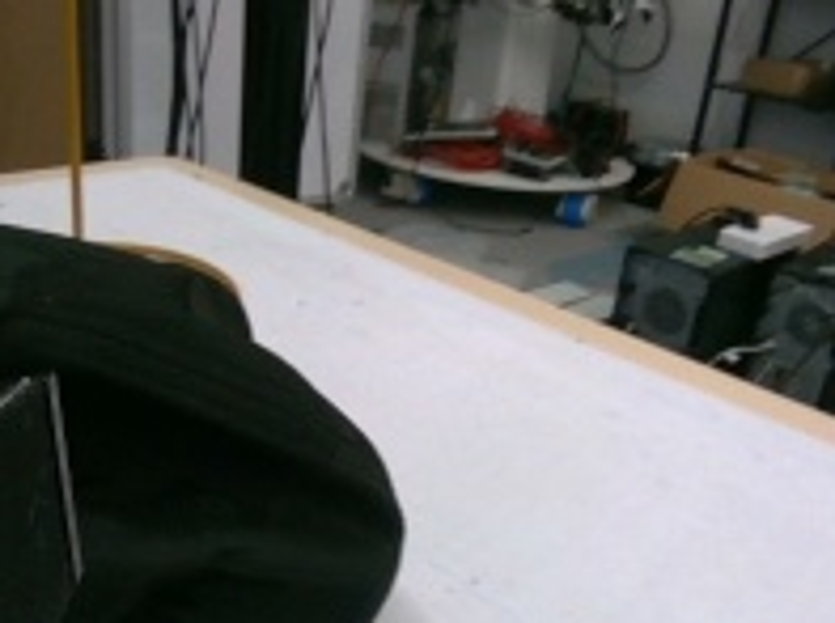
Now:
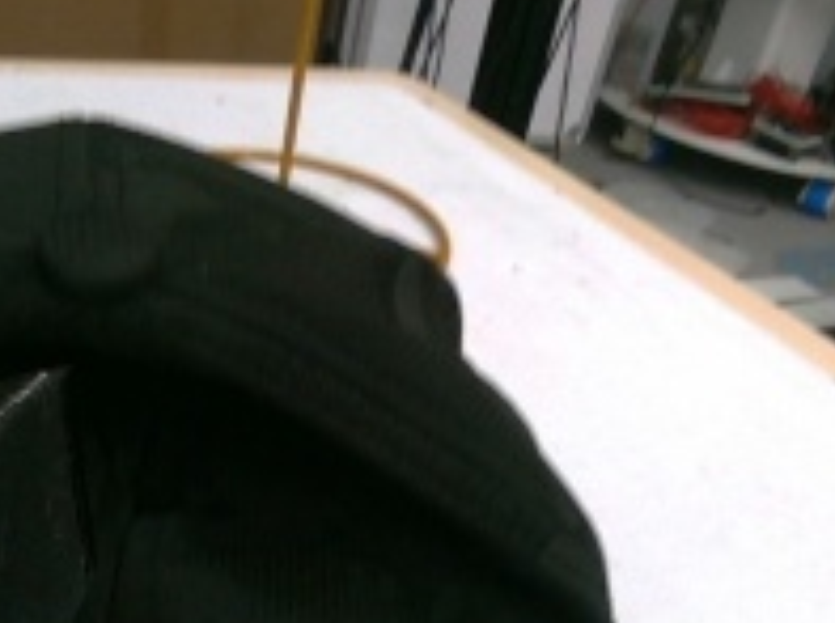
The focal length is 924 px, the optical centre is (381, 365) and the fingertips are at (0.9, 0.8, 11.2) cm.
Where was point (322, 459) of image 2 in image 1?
[160, 420]
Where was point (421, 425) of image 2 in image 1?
[227, 382]
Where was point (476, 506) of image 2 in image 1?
[279, 433]
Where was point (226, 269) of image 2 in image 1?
[64, 296]
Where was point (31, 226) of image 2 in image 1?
out of view
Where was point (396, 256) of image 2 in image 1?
[186, 275]
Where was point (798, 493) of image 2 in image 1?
[558, 428]
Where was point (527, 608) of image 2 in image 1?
[332, 503]
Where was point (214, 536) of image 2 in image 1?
[92, 496]
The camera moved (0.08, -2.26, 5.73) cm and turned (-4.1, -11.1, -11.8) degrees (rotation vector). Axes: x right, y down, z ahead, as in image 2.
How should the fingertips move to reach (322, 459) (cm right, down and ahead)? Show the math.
In image 1: (160, 420)
Lens distortion: small
With the camera's turn undone = (160, 420) rotated by (4.1, 11.1, 11.8) degrees = (342, 327)
Disparity in y = 327 - 459 = -132 px
Pixels from centre = 327 - 365 = -38 px
Depth = (focal length · move down - pixels from centre · move ahead) / disparity = (924 · (-2.26) - (-38) · 5.73) / (-132) = (-2088.24 - (-217.74)) / (-132) = -1870.5 / (-132) = 14.2 cm
Right of the camera = (x - centre x) · depth / focal length = (322 - 381) · 14.2 / 924 = -0.9 cm
Down from the camera = (y - centre y) · depth / focal length = (459 - 365) · 14.2 / 924 = 1.4 cm
Offset = (right, down, depth) - fingertips = (-0.9, 1.4, 14.2) - (0.9, 0.8, 11.2) = (-1.8, 0.6, 3.0) cm
Between the fingers? no
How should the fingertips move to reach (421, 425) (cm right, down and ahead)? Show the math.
In image 1: (227, 382)
Lens distortion: small
With the camera's turn undone = (227, 382) rotated by (4.1, 11.1, 11.8) degrees = (413, 303)
Disparity in y = 303 - 425 = -122 px
Pixels from centre = 303 - 365 = -62 px
Depth = (focal length · move down - pixels from centre · move ahead) / disparity = (924 · (-2.26) - (-62) · 5.73) / (-122) = (-2088.24 - (-355.26)) / (-122) = -1732.98 / (-122) = 14.2 cm
Right of the camera = (x - centre x) · depth / focal length = (421 - 381) · 14.2 / 924 = 0.6 cm
Down from the camera = (y - centre y) · depth / focal length = (425 - 365) · 14.2 / 924 = 0.9 cm
Offset = (right, down, depth) - fingertips = (0.6, 0.9, 14.2) - (0.9, 0.8, 11.2) = (-0.3, 0.1, 3.0) cm
Between the fingers? no
